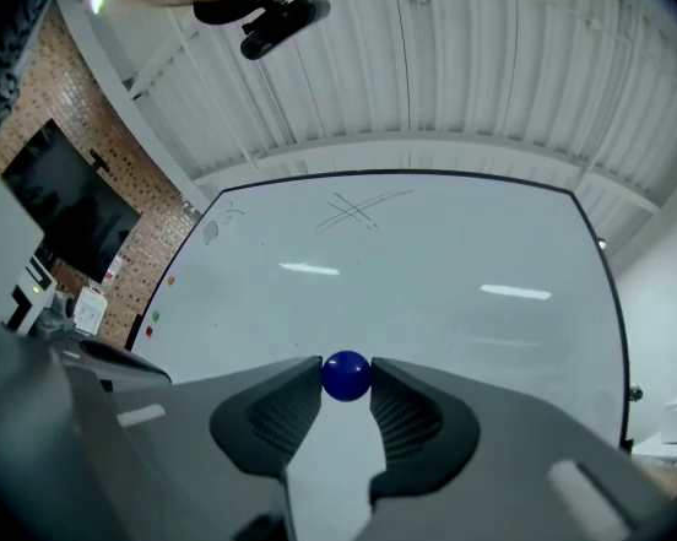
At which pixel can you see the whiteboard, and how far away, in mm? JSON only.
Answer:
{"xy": [445, 320], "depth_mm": 237}

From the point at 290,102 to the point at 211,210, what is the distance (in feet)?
4.637

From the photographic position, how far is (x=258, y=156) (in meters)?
1.718

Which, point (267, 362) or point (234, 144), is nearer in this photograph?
point (267, 362)

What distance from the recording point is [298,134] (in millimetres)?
1529

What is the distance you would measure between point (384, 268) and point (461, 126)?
5.634ft

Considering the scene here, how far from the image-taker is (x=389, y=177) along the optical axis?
43.3cm

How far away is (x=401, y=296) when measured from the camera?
0.903 feet

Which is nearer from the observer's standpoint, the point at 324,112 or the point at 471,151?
the point at 471,151

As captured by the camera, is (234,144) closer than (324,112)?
No

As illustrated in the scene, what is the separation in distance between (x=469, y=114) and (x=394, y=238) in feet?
5.442

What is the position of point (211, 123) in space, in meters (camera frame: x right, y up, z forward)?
(-1.429, 1.602, 1.489)

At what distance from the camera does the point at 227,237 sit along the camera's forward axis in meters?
0.490

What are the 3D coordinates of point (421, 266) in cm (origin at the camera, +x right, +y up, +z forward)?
(13.7, 0.5, 28.9)

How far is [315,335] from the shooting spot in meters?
0.281

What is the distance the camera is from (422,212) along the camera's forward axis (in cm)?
34.6

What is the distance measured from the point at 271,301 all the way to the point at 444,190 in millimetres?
436

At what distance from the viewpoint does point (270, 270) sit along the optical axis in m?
0.376
